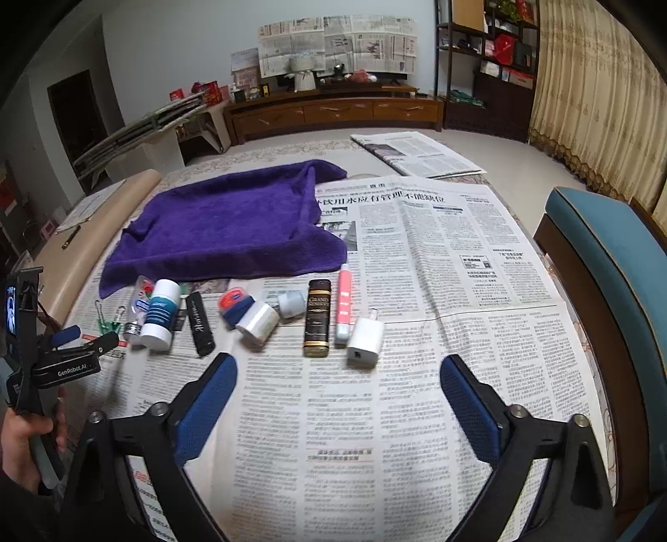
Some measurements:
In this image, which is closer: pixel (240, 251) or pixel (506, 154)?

pixel (240, 251)

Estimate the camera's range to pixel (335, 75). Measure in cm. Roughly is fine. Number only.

157

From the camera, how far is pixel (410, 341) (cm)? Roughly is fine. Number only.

22

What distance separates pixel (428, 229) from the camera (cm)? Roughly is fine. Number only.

31

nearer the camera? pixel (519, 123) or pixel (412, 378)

pixel (412, 378)

